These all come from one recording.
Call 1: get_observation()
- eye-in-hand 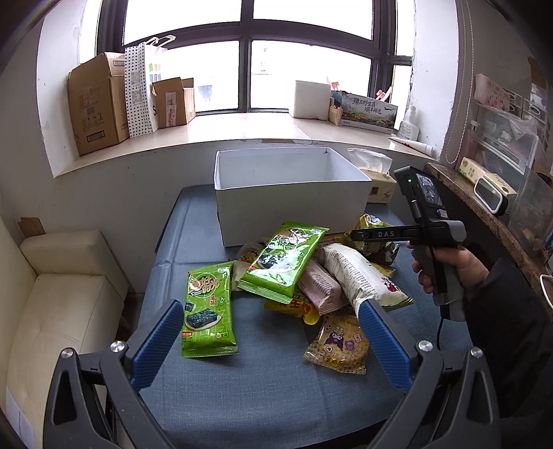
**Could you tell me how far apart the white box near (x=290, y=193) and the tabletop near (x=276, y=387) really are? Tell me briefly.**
Somewhere around 28.9 centimeters.

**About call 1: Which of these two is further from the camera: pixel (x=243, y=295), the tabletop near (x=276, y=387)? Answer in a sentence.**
It's pixel (x=243, y=295).

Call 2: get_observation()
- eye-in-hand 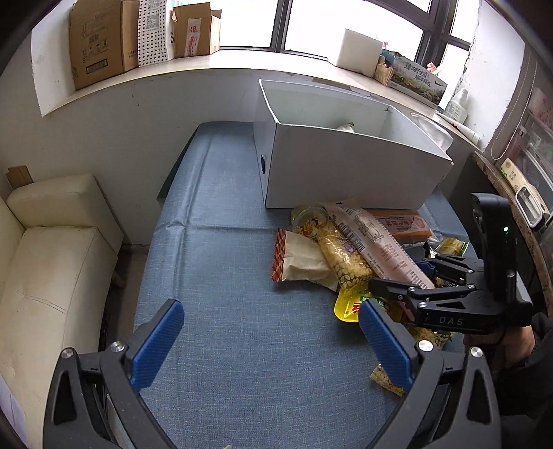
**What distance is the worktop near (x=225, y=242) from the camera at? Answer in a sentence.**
It's about 23.9 centimeters away.

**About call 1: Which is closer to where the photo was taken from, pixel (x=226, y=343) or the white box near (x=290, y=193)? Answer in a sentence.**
Pixel (x=226, y=343) is in front.

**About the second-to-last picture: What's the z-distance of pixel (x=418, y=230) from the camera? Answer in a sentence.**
The depth is 21.9 centimeters.

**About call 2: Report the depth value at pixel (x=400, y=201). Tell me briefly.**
Somewhere near 30.1 centimeters.

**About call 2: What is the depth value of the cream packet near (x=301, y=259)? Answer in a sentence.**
I'd say 21.7 centimeters.

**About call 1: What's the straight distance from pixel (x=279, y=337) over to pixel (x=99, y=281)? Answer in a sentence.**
It's about 75.3 centimeters.

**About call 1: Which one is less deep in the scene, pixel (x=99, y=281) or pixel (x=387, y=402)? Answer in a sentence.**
Pretty sure it's pixel (x=387, y=402).

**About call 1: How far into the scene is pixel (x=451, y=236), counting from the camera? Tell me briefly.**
About 17.8 centimeters.

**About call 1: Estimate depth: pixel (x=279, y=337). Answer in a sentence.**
Pixel (x=279, y=337) sits about 26.8 centimeters away.

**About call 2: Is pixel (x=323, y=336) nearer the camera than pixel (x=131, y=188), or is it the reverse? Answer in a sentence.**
Pixel (x=323, y=336) is closest.

